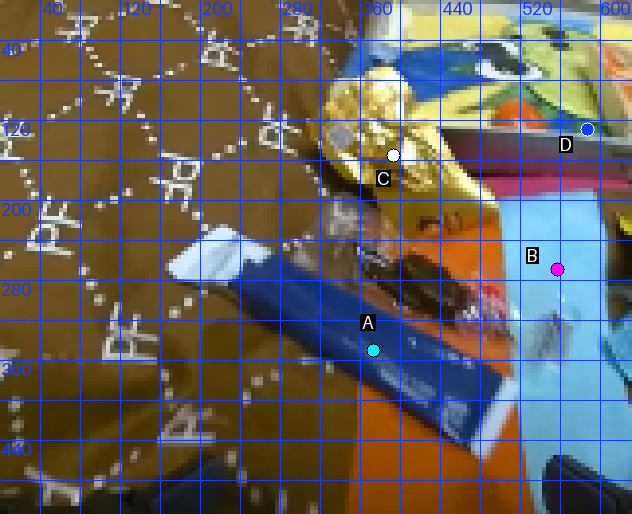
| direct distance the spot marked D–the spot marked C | 15.1cm. |
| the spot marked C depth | 26.4cm. |
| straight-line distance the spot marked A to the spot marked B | 11.1cm. |
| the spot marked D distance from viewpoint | 30.0cm. |
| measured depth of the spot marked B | 23.9cm. |
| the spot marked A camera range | 20.9cm. |
